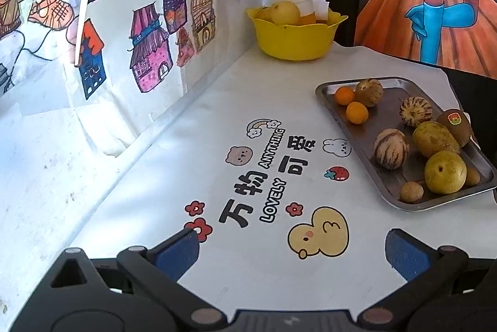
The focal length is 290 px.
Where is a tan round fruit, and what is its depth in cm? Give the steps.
Pixel: (391, 149)
Endpoints: (381, 166), (399, 130)
Span in the image = √((399 − 381)² + (166 − 130)²) = 40 px
Real span ≈ 5.1 cm
Depth = focal length × real span ÷ span in the image = 290 × 5.1 ÷ 40 = 37.0 cm
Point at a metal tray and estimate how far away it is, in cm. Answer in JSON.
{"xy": [397, 88], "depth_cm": 53.1}
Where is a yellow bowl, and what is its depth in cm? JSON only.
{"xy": [281, 42], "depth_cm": 55.2}
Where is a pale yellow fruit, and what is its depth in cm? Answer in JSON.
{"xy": [445, 168], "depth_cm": 30.6}
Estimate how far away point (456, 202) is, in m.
0.32
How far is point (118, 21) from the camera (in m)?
0.25
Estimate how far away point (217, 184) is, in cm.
32.9
